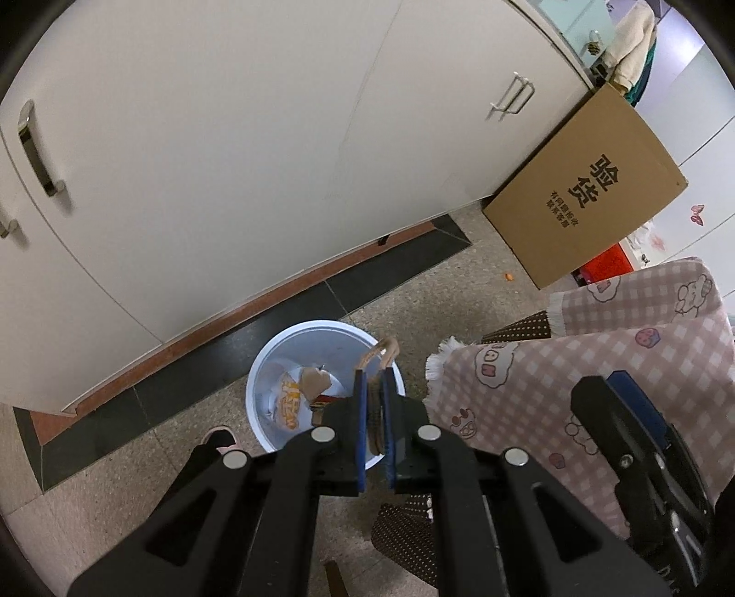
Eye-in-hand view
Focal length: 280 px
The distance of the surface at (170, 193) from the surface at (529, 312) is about 116.4 centimeters.
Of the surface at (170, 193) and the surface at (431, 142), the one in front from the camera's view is the surface at (170, 193).
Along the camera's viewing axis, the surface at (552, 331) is 37.7 centimeters out.
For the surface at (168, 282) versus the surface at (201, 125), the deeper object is the surface at (168, 282).
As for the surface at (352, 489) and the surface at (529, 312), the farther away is the surface at (529, 312).
